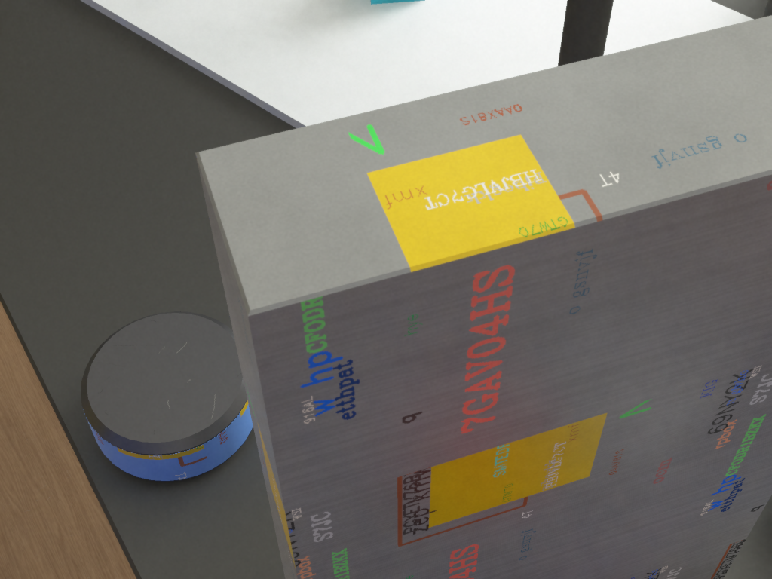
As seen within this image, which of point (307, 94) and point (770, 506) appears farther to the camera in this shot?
point (307, 94)

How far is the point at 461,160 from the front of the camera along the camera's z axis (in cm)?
25.1

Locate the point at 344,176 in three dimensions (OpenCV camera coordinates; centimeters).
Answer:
(-1.0, -2.6, 24.9)

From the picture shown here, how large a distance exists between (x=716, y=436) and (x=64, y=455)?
53.52 inches

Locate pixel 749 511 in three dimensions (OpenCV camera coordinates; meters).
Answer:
(0.144, 0.088, 0.421)

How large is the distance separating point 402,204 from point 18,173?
0.48 m

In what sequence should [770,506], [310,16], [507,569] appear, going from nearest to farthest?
[507,569], [770,506], [310,16]

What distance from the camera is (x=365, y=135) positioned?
257 mm

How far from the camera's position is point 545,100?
264 millimetres

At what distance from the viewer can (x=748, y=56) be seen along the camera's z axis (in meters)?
0.27

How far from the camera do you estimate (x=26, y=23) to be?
75.7cm

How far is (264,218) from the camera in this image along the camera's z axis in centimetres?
24.1

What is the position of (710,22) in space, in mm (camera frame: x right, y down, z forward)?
(225, -185, 737)

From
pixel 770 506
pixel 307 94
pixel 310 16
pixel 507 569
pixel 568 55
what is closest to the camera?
pixel 507 569

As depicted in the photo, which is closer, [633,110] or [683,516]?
[633,110]

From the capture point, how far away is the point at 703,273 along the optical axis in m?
0.27

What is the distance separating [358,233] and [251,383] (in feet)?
0.23

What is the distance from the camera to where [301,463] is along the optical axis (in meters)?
0.28

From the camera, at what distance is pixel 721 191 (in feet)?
0.81

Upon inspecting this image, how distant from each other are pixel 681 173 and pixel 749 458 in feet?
0.55

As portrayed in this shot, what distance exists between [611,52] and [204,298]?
0.33 m

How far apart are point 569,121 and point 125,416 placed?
12.64 inches

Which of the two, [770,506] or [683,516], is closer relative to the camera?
[683,516]
